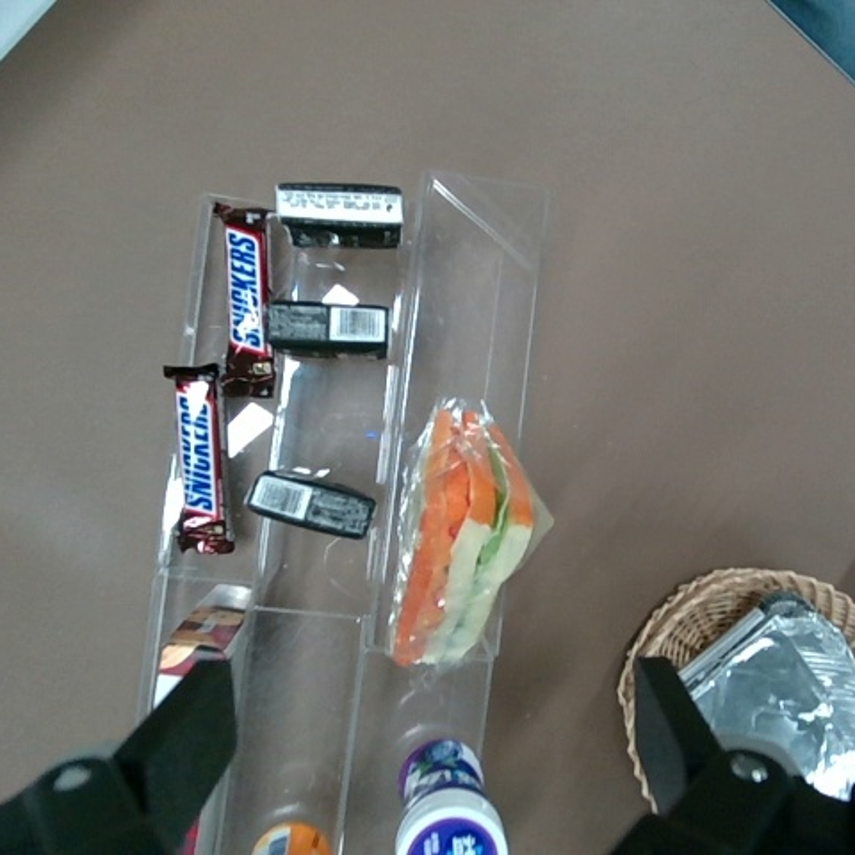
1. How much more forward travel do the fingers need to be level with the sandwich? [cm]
about 15.7 cm
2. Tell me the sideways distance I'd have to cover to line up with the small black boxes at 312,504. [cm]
9.3 cm to the left
